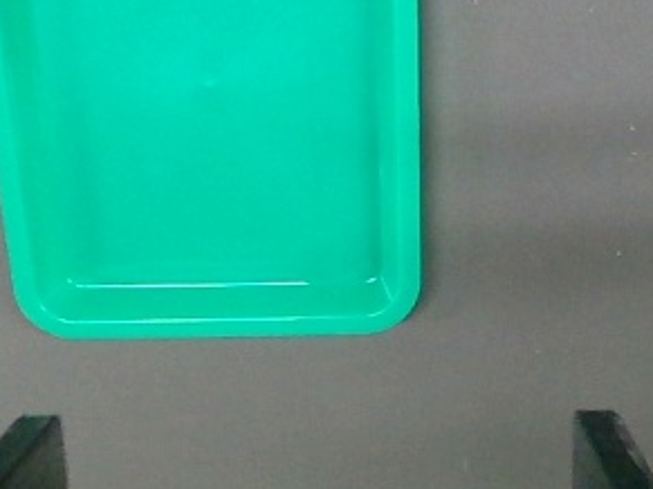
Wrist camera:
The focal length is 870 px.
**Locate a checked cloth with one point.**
No checked cloth visible.

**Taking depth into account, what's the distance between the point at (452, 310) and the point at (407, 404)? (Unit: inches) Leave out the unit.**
3.1

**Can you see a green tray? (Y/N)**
Y.

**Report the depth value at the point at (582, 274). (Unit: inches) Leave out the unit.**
23.0

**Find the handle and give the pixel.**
Not in frame.

